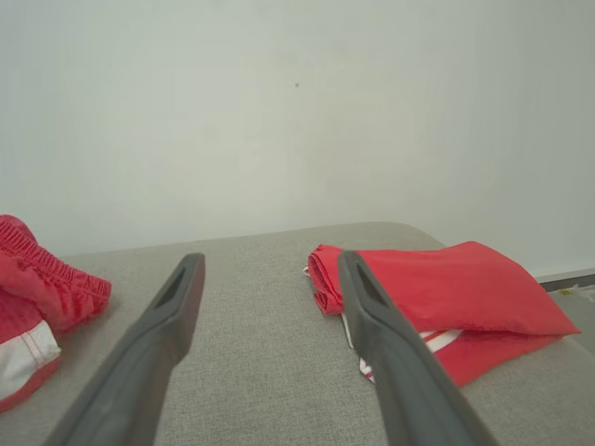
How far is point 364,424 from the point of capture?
0.225 meters

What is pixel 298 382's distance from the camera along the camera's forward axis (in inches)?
9.72

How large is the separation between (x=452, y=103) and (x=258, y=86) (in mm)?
316

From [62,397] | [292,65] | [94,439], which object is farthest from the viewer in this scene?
[292,65]

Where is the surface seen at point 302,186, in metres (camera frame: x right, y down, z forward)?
(0.008, -0.063, 0.589)

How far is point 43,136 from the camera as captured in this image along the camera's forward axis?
1.630 feet

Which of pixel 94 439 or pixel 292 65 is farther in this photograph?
pixel 292 65

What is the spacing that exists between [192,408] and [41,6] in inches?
21.16

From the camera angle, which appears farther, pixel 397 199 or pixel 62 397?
pixel 397 199

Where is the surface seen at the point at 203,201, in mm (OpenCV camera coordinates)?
(-163, -38, 579)

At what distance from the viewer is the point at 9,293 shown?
208 millimetres

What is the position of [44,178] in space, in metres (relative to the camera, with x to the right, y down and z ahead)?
(-0.415, -0.073, 0.525)

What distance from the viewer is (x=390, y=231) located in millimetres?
499

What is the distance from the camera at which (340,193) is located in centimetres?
60.5

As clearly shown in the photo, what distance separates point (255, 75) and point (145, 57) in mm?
158

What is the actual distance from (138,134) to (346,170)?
13.52 inches

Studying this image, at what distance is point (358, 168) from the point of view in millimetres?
587

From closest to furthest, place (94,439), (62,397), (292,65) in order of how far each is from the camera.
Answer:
(94,439) < (62,397) < (292,65)

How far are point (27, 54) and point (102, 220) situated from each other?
268 millimetres

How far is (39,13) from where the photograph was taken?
425 millimetres

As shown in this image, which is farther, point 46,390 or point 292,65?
point 292,65

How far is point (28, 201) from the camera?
1.762 ft

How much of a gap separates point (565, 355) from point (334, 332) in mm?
191
